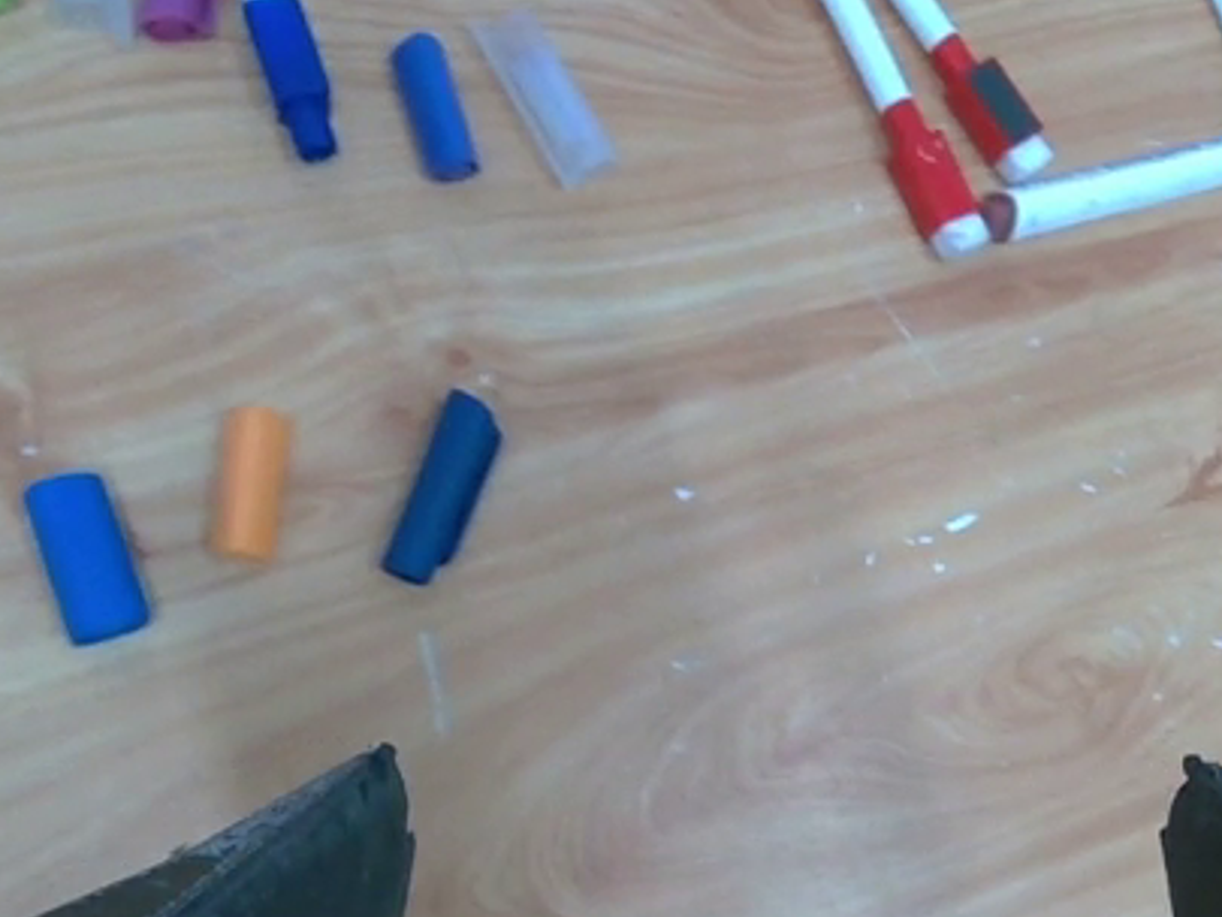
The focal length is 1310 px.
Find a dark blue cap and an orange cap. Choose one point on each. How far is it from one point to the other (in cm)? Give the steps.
Dark blue cap: at (454, 472), depth ≈ 27.5 cm
Orange cap: at (257, 426), depth ≈ 26.3 cm
Difference across the image ≈ 3.8 cm
Depth difference = 27.5 - 26.3 = 1.2 cm
Total distance = √(difference across the image² + depth difference²) = √(3.8² + 1.2²) = 4.0 cm
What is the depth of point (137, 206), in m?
0.273
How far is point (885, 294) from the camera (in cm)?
32.7
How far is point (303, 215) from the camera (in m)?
0.284
